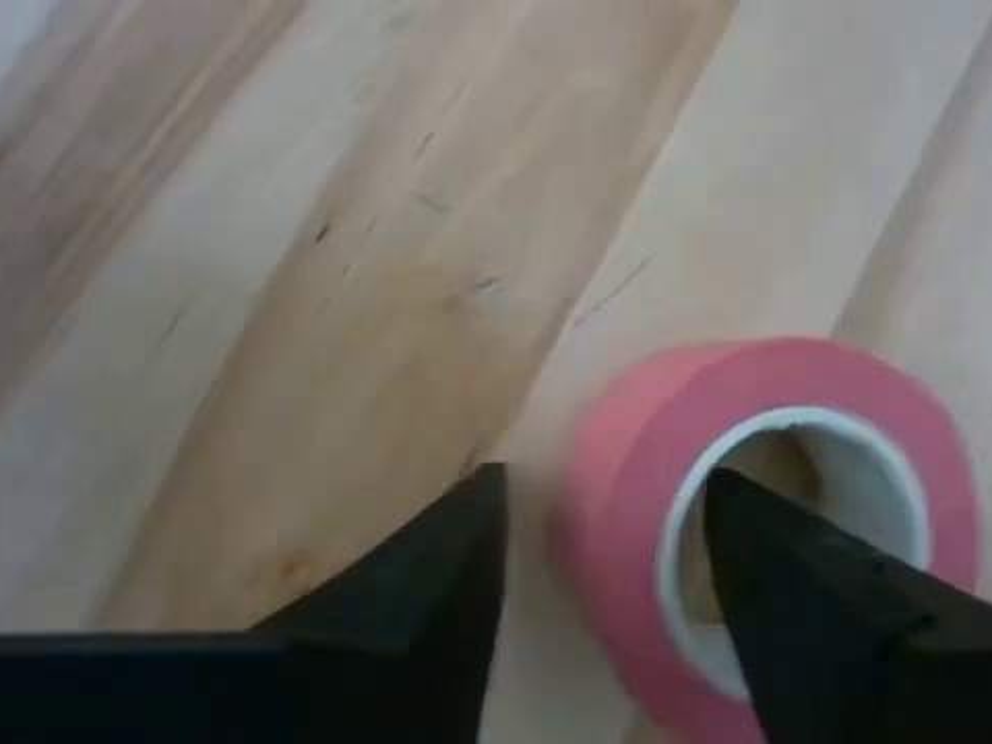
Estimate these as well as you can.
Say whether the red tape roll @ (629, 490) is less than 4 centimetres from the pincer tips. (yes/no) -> Yes.
